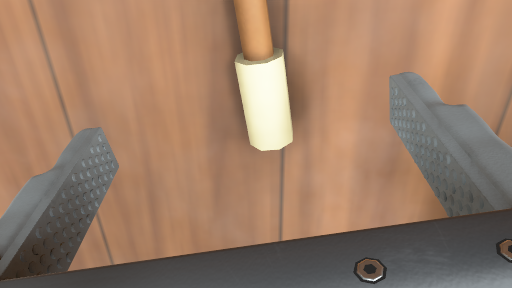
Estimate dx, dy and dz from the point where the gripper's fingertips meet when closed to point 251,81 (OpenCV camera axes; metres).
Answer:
(0.002, -0.023, 0.040)

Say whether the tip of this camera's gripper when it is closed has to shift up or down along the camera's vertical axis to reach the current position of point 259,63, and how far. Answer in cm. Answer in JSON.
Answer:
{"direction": "up", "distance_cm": 3.1}

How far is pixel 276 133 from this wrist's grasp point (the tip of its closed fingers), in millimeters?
57

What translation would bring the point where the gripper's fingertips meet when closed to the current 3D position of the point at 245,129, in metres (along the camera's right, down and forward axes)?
(-0.002, -0.001, 0.083)

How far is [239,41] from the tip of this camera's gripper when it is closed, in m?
0.072

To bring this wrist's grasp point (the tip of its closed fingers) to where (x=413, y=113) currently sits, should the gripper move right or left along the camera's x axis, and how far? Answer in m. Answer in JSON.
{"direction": "right", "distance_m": 0.053}

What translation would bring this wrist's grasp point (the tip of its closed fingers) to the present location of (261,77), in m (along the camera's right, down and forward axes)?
(0.007, -0.025, 0.038)

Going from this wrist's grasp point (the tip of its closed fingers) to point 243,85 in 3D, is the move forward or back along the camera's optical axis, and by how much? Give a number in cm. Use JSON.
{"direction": "forward", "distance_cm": 4.6}

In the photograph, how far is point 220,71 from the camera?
21.6cm

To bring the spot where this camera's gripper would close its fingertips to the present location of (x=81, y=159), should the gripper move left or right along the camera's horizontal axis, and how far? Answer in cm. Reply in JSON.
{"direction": "left", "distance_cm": 5.6}

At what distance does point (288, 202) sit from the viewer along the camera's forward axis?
0.875ft

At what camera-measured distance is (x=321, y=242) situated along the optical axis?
0.211 ft

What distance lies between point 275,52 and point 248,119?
38 millimetres

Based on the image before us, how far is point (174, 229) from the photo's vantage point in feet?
0.918

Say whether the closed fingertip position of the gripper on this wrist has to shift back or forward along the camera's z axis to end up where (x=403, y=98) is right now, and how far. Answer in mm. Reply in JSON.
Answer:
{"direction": "back", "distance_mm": 25}

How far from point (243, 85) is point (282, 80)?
0.79 inches

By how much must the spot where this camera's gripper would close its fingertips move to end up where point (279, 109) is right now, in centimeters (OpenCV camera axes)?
(1.6, -1.0, 5.0)

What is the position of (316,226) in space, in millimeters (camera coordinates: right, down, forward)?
(43, 59, 279)

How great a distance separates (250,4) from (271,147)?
76 mm

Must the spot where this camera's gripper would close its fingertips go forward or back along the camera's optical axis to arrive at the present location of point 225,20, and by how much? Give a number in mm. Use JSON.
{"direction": "forward", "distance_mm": 48}
